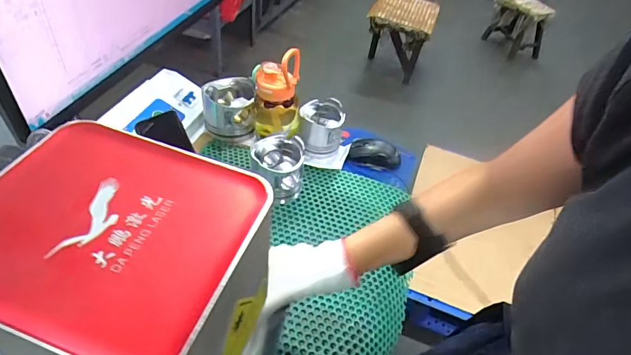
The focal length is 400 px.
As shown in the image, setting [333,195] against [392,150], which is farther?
[392,150]

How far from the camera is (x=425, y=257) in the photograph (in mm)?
476

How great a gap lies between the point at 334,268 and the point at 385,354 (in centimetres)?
24.6

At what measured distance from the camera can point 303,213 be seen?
0.71m

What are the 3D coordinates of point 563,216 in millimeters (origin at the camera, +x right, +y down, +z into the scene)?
(167, 26, 269)

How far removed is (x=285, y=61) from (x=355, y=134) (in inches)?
11.25

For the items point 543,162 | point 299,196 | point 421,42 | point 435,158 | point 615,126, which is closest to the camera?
point 615,126

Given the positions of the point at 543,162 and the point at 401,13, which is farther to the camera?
the point at 401,13

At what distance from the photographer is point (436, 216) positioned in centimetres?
43.4

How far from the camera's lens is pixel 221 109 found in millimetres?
794

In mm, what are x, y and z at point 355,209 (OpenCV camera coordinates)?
(73, 59, 733)

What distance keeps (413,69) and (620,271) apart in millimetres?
2559

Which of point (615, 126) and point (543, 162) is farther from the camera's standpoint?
point (543, 162)

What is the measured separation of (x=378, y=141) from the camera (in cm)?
86.2

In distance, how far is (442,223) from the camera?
43.7 centimetres

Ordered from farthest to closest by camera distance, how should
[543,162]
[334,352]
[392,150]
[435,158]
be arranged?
[435,158], [392,150], [334,352], [543,162]

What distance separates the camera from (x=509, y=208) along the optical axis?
42.3 centimetres

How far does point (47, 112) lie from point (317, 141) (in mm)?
476

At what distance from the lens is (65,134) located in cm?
20.4

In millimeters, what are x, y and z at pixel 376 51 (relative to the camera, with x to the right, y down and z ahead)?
(426, -878, 2785)

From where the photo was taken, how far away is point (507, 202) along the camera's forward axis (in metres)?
0.42

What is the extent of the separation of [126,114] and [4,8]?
61.5 centimetres

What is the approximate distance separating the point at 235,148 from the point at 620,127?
678 millimetres
